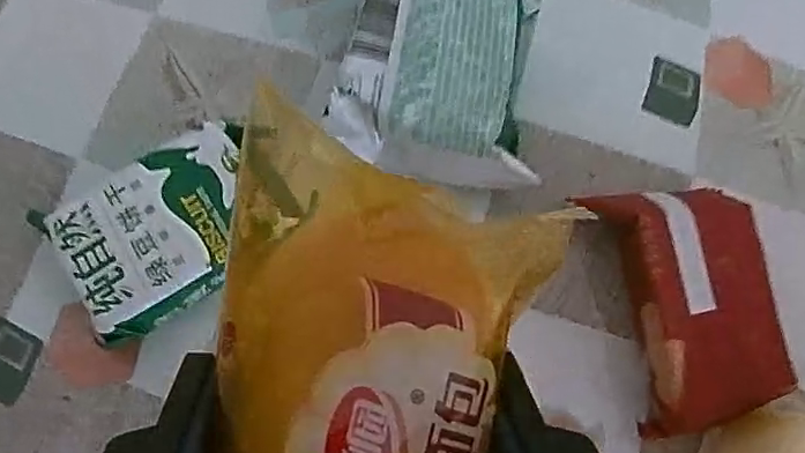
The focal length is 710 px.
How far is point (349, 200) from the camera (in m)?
0.10
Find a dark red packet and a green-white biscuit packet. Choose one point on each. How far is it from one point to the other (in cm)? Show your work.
Dark red packet: at (705, 311), depth ≈ 18.1 cm
Green-white biscuit packet: at (150, 251), depth ≈ 19.2 cm
Difference in the image plane ≈ 15.7 cm
Depth difference = 19.2 - 18.1 = 1.1 cm
Distance = √(difference in the image plane² + depth difference²) = √(15.7² + 1.1²) = 15.7 cm
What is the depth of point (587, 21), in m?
0.24
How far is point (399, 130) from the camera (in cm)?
20.6
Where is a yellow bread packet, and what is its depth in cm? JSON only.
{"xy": [370, 415], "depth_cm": 9.0}
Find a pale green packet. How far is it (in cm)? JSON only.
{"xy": [451, 66], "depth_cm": 20.9}
